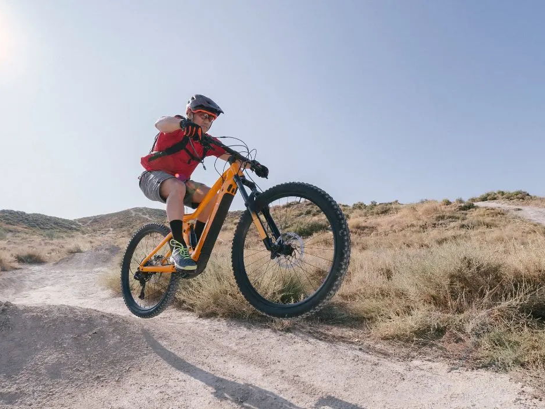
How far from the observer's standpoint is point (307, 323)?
448cm

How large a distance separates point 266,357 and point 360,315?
1834 millimetres

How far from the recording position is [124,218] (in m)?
65.3

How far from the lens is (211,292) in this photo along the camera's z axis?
5065mm

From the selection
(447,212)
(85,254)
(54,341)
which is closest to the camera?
(54,341)

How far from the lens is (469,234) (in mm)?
13447

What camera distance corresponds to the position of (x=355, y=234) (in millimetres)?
17498

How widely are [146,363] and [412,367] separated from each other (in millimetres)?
2323

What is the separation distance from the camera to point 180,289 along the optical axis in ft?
19.0

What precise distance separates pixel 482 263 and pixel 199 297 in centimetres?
386

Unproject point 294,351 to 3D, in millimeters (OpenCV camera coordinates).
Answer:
(202, 1433, 3517)

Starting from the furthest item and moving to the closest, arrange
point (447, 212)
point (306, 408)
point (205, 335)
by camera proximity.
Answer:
point (447, 212) → point (205, 335) → point (306, 408)

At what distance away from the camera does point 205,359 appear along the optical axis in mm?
3267

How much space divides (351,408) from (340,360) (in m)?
0.82

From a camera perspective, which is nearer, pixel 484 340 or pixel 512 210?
pixel 484 340

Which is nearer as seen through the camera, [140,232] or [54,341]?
[54,341]

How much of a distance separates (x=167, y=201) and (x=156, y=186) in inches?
10.6

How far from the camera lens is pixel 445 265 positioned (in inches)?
195

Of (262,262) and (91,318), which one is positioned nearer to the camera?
(91,318)

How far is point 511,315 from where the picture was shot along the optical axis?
4004 millimetres

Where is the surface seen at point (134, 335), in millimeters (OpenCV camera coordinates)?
(-1349, 1274, 3387)

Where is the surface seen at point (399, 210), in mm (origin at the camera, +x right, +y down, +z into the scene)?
(8131, 399, 23752)

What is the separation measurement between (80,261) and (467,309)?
50.5 feet
